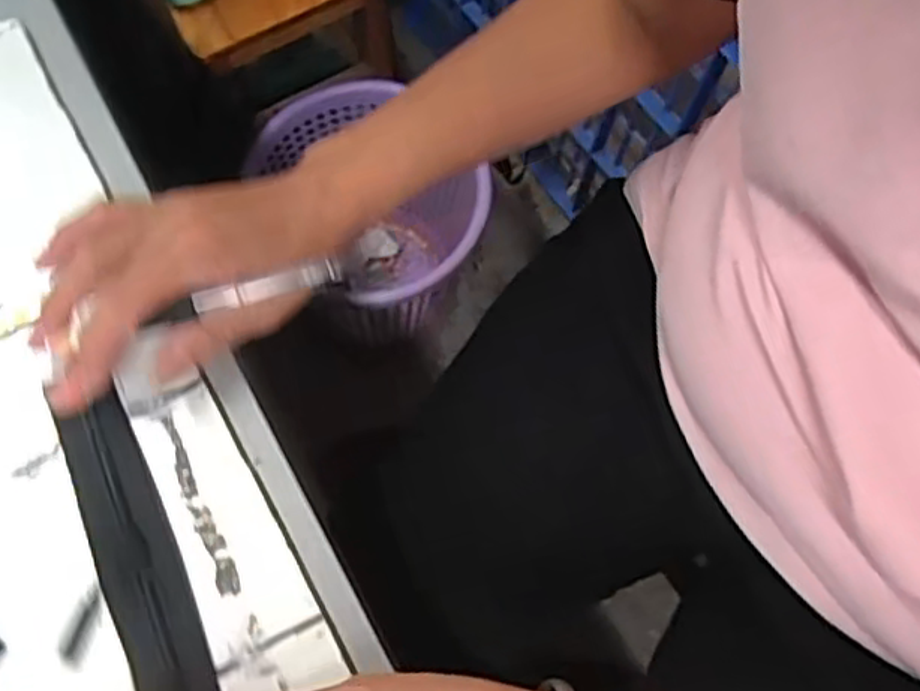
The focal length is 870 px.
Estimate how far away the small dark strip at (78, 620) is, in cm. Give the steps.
Edges: (99, 584), (64, 664)
Actual size ≈ 3.5 cm
Apparent size = sqrt((99 - 64)^2 + (664 - 584)^2) = 87 px
Depth = focal length * actual size / apparent size = 870 * 3.5 / 87 = 35.0 cm
